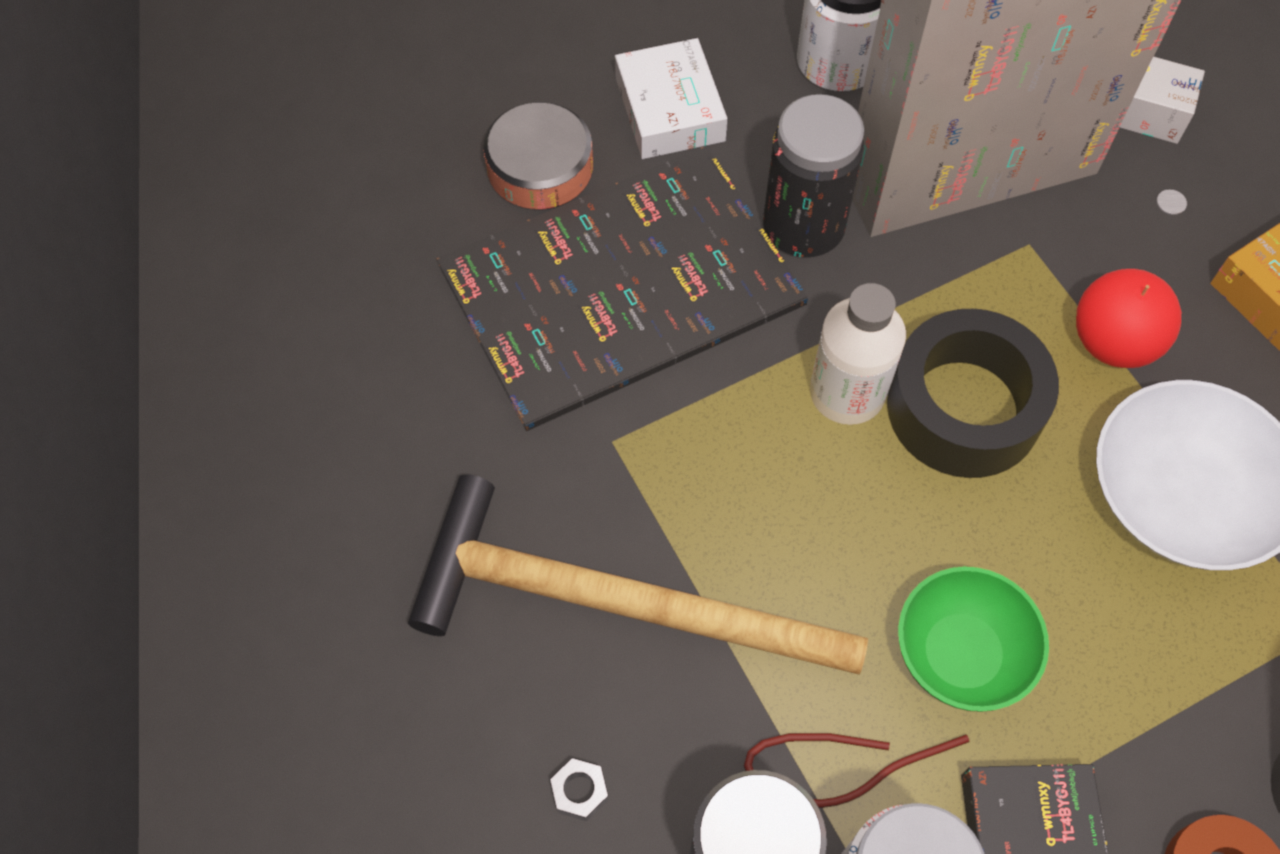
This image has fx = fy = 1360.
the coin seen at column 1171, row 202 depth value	1077 millimeters.
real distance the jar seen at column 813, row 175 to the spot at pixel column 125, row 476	525 millimeters.
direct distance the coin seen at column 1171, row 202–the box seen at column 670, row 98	405 millimeters.
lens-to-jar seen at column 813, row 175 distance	963 millimeters.
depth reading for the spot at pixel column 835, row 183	970 millimeters.
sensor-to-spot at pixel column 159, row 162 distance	1101 millimeters.
